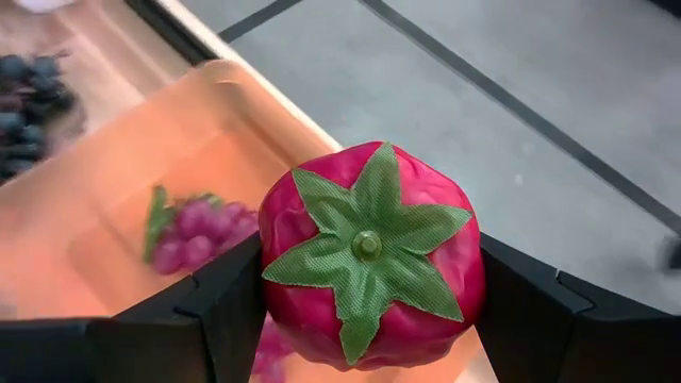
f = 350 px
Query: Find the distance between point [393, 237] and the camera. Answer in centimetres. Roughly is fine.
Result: 8
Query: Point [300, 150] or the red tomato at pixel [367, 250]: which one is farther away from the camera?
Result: point [300, 150]
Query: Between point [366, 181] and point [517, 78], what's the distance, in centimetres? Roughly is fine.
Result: 170
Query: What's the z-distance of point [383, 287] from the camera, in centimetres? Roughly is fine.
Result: 8
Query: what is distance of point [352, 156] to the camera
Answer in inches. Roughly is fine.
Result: 3
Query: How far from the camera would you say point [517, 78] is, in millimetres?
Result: 1513
